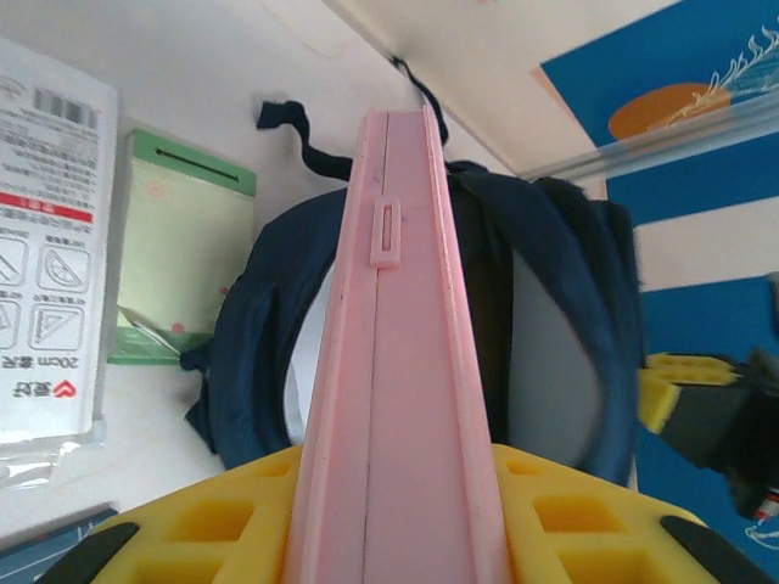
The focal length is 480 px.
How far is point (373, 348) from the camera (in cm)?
9.0
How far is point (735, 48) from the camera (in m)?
0.588
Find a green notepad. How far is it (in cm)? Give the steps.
Location: (190, 206)
Endpoints: (178, 348), (195, 149)
Size in the image = √((195 - 178)² + (348 - 149)²) = 200 px
Actual size ≈ 13.8 cm
Depth = focal length × actual size / size in the image = 480 × 13.8 / 200 = 33.1 cm
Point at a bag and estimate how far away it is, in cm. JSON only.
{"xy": [548, 254], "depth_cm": 29.4}
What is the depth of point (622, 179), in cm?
81.0
